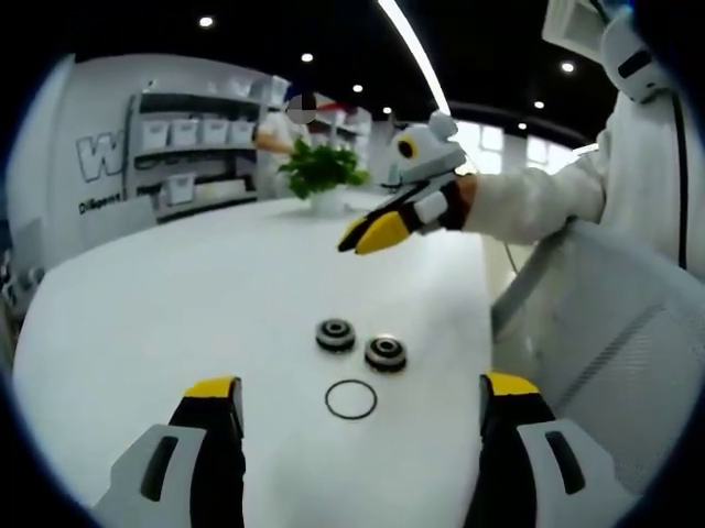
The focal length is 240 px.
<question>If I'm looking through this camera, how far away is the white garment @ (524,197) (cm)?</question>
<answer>About 22.9 centimeters.</answer>
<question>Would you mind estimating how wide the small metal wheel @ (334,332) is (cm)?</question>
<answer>About 3.9 centimeters.</answer>
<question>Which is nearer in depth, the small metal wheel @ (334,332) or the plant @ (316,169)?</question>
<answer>The small metal wheel.</answer>
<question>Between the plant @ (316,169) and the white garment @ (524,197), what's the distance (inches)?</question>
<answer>About 28.5 inches.</answer>
